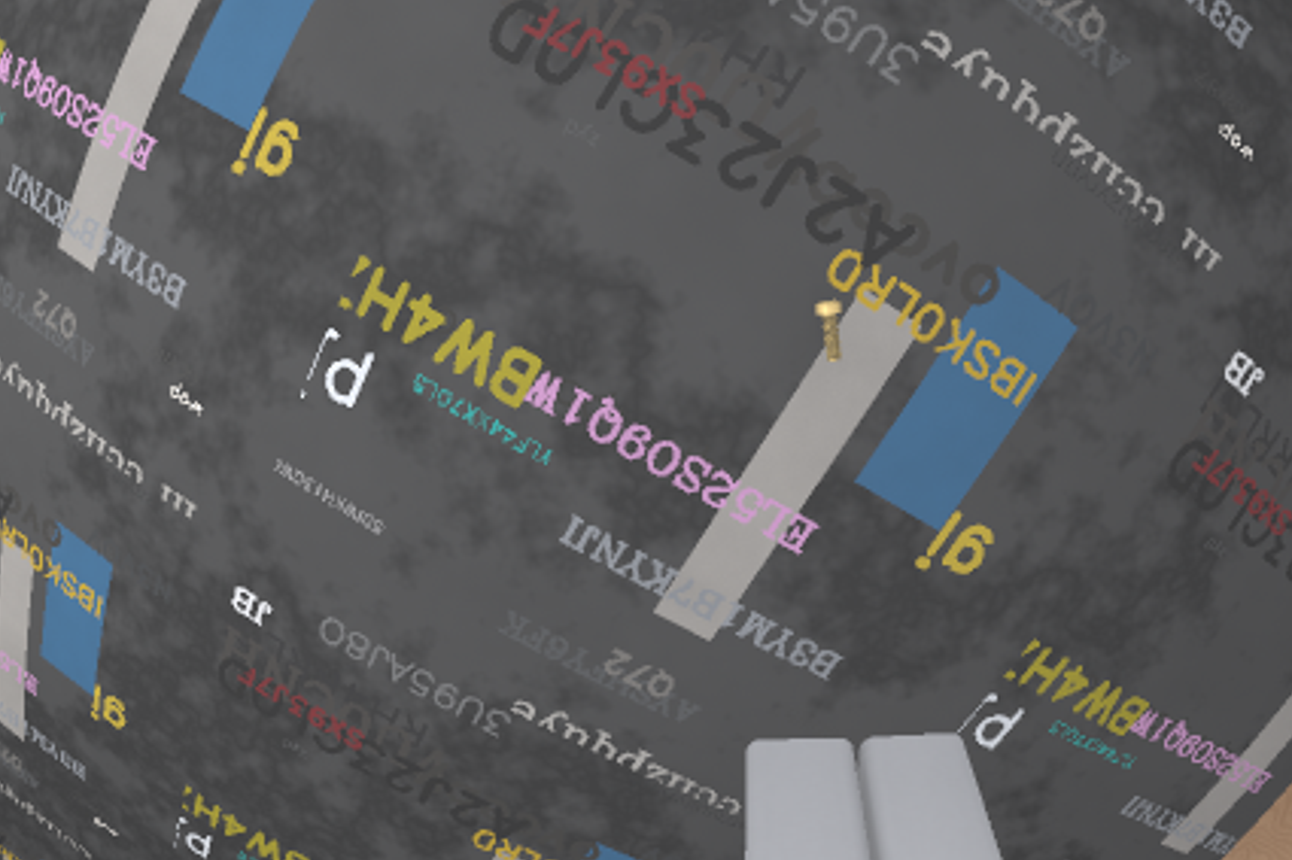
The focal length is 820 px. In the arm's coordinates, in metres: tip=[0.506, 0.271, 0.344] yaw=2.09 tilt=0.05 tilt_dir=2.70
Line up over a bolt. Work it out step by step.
Bolt: pixel (831, 329)
Going straight down, the gripper lands at: (755, 353)
Error right in the image ≈ 0.029 m
Error up in the image ≈ 0.010 m
Image right, in the arm's axes = (cos(yaw), sin(yaw)) = (cos(2.09), sin(2.09)) = (-0.496, 0.868)
Image up, in the arm's axes = (-sin(yaw), cos(yaw)) = (-0.868, -0.496)
Move = error right × image right + error up × image up = 0.029 × (-0.496, 0.868) + 0.010 × (-0.868, -0.496) = (-0.023, 0.020) m
Goal = tip + move = (0.506, 0.271) + (-0.023, 0.020) = (0.483, 0.291) m
Distance to move = √((-0.023)² + 0.020²) = 0.030 m
Lined up already (within 0.02 m)? 0.030 ≥ 0.02, so no
